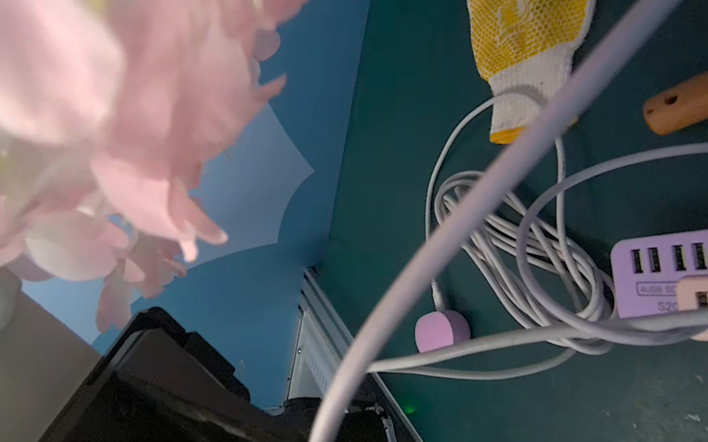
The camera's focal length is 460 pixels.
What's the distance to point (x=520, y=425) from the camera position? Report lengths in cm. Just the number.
39.0

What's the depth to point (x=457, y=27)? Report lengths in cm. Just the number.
46.8

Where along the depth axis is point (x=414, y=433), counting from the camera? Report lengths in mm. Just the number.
519

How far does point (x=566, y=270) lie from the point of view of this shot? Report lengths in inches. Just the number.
13.6

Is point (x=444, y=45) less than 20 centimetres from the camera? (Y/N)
N

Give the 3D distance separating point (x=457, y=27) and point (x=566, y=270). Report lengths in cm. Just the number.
24.8

